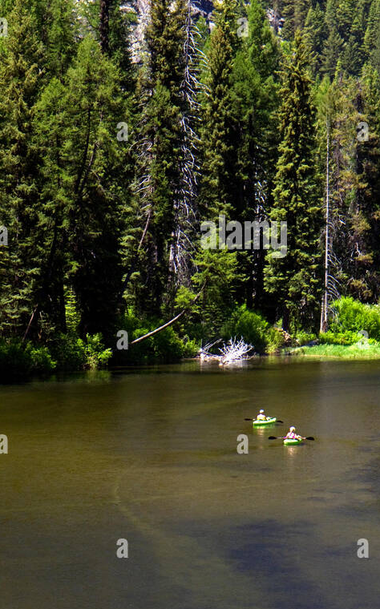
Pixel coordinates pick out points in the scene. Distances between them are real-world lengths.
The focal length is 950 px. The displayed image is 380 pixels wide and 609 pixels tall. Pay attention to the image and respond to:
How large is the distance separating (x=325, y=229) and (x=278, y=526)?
53.0 meters

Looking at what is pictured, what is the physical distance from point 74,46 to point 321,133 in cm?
2117

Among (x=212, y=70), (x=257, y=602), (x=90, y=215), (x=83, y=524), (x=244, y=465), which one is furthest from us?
(x=212, y=70)

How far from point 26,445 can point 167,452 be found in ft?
15.6

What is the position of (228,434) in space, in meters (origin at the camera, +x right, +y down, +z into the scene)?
(1.36, 4.63, 33.99)

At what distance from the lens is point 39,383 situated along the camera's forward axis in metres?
47.0

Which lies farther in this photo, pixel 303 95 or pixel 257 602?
pixel 303 95

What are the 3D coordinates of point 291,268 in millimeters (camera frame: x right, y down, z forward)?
(7145, -2514, 66656)

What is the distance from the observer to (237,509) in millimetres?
24227

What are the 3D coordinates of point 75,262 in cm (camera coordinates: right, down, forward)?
(-633, -235, 5330)

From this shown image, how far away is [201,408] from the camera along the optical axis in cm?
3969

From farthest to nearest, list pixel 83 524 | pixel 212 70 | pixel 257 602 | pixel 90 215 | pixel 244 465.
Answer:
1. pixel 212 70
2. pixel 90 215
3. pixel 244 465
4. pixel 83 524
5. pixel 257 602

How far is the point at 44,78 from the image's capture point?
54421 millimetres

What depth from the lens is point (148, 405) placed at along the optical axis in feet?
132

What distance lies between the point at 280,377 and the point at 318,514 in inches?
1077

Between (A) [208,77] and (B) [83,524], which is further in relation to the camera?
(A) [208,77]

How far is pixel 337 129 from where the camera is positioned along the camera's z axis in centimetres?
7572

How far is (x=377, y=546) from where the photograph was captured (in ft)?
68.5

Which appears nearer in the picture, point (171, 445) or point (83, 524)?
point (83, 524)

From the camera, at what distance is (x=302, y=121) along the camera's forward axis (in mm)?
67700

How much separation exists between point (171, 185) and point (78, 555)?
43.5 metres

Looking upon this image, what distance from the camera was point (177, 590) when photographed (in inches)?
724

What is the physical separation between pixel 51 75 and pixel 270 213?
1805 cm
